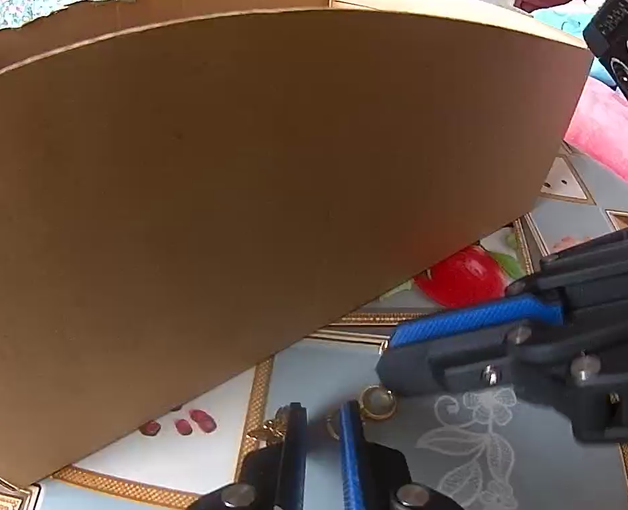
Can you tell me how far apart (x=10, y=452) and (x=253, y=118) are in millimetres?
107

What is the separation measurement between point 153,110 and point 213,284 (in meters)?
0.049

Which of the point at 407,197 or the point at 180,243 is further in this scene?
the point at 407,197

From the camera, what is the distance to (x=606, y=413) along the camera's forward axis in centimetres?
6.6

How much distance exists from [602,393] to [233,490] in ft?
0.257

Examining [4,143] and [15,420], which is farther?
[15,420]

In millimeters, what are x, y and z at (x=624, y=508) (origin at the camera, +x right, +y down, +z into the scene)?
(115, 86, 96)

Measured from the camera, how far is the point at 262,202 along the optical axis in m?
0.093

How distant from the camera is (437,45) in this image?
0.302 ft

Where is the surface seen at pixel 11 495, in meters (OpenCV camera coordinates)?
(-0.101, 0.074, 0.091)

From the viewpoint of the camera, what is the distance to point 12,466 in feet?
0.278

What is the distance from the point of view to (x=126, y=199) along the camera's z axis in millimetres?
70

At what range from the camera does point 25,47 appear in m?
0.179

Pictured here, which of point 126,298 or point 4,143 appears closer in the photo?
point 4,143

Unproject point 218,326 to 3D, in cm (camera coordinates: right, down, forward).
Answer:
(-2.7, 2.0, 11.2)

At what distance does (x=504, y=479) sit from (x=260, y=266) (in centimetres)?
10.3

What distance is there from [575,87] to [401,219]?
126 millimetres

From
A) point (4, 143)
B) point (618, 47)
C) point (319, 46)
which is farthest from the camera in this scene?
point (618, 47)

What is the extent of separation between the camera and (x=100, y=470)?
4.10 inches

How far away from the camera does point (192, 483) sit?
105 mm

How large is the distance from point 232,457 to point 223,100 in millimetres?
99

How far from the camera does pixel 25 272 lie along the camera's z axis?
2.49 inches

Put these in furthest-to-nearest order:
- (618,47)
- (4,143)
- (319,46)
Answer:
(618,47) → (319,46) → (4,143)
